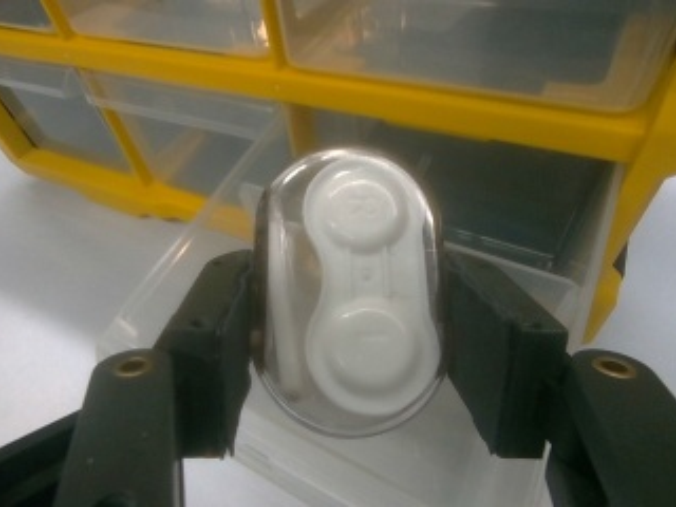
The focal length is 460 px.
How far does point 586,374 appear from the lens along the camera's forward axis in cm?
6.7

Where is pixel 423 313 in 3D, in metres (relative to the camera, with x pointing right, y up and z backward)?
(0.015, -0.011, -0.082)

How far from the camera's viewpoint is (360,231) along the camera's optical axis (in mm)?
82

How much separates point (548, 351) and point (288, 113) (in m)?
0.140

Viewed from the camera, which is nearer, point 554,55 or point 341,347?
point 341,347

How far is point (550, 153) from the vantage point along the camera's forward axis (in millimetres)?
165

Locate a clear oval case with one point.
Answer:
(345, 290)

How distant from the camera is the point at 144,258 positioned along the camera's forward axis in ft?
0.914

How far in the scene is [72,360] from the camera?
238mm

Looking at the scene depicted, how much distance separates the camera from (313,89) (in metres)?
0.168

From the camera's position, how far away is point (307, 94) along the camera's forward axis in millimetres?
170

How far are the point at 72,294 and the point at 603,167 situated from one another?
276 millimetres

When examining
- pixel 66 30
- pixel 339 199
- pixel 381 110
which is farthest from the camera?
pixel 66 30

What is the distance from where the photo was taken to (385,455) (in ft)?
0.651

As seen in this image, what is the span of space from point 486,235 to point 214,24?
0.147 meters

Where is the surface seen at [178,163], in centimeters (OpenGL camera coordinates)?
(-9.3, 5.2, -26.2)

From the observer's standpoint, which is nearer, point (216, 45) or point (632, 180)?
point (632, 180)
